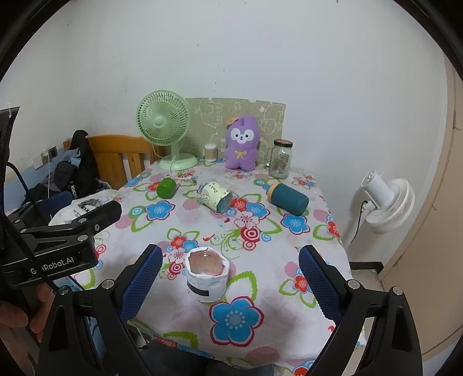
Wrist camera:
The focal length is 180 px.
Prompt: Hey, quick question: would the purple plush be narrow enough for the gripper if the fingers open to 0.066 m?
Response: no

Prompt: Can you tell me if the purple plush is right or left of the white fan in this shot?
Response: left

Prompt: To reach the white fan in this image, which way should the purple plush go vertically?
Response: down

